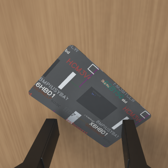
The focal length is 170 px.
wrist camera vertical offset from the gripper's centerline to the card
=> Go 0.017 m up.
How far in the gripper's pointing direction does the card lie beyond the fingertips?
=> It's 0.014 m.
